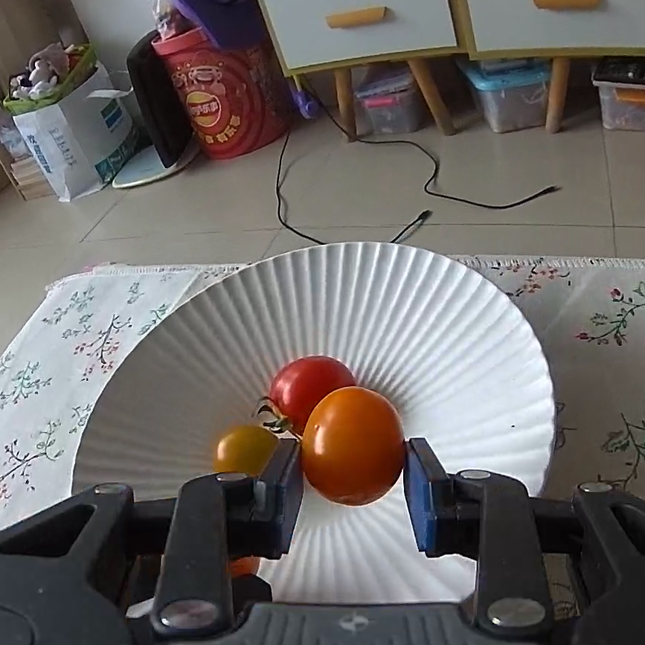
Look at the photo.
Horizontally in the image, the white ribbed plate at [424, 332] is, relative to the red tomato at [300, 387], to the right.
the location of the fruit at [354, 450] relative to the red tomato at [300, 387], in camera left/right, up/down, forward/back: 2.2cm right, 0.5cm down and 9.5cm back
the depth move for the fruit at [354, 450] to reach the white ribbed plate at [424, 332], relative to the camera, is farther
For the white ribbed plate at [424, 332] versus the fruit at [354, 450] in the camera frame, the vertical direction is up.
